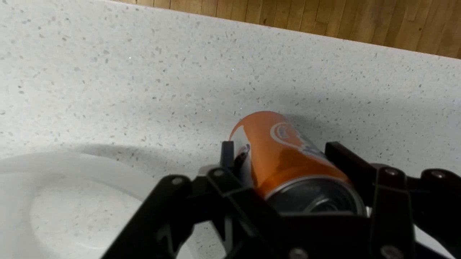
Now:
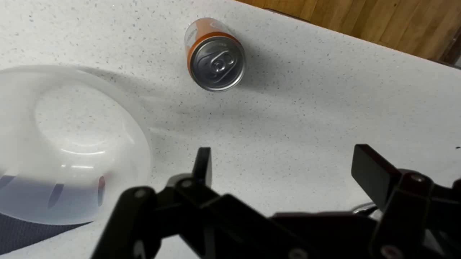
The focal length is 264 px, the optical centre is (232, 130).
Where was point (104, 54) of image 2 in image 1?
[121, 124]
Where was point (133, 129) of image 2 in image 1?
hidden
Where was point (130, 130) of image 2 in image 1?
hidden
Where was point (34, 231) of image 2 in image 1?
out of view
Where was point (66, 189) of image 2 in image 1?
out of view
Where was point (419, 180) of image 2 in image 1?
on the gripper
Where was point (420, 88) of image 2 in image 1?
out of view
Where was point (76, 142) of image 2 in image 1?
[88, 248]
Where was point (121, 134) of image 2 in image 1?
hidden
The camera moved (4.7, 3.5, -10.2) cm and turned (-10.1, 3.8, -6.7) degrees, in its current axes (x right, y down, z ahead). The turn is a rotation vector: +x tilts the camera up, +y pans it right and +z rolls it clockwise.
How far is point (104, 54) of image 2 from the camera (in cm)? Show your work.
Same point in image 1: (121, 124)
Lens distortion: small
Without the rotation = (121, 124) rotated by (10.1, -3.8, 6.7) degrees = (101, 61)
Disparity in y = 61 - 54 = 7 px, too small to triangulate
Depth: about 31.8 cm
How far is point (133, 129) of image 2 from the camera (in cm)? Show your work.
Same point in image 1: hidden, so can't triangulate
Depth: about 36.5 cm
